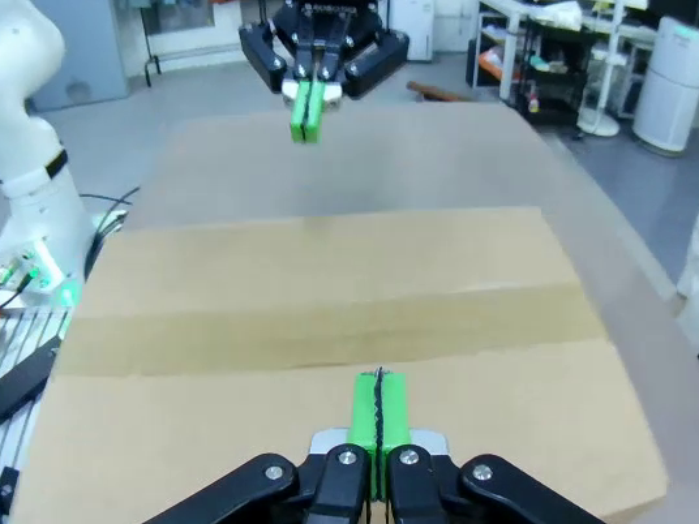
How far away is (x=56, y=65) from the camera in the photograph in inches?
22.39

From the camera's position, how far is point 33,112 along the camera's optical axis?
3.365 m

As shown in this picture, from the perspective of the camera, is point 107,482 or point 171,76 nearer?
point 107,482

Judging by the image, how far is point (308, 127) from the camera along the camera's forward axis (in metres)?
0.284

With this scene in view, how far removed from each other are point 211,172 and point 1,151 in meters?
0.300

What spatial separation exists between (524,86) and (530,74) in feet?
0.598

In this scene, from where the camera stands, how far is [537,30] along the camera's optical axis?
7.558 ft

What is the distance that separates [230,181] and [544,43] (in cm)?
252.2

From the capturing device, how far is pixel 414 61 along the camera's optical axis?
141.89 inches

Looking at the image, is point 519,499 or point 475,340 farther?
point 475,340

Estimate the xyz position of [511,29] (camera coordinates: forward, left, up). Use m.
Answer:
(2.431, -0.946, 1.368)

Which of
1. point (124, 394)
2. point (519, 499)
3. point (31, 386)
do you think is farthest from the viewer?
point (31, 386)

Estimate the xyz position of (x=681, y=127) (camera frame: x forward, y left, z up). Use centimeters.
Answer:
(241.1, -211.5, 87.5)

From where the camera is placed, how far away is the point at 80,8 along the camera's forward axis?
9.333 ft

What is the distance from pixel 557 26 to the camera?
7.413 feet

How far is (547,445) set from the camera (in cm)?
20.8

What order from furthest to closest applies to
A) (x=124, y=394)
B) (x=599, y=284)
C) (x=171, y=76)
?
(x=171, y=76) → (x=599, y=284) → (x=124, y=394)

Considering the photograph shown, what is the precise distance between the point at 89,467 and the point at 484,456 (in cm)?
20.3

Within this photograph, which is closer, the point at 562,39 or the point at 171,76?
the point at 562,39

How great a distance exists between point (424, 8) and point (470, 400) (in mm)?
3698

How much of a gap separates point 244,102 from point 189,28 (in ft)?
3.944

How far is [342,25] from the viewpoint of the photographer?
31.0cm

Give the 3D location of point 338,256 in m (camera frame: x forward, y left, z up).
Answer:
(0.321, 0.008, 0.004)
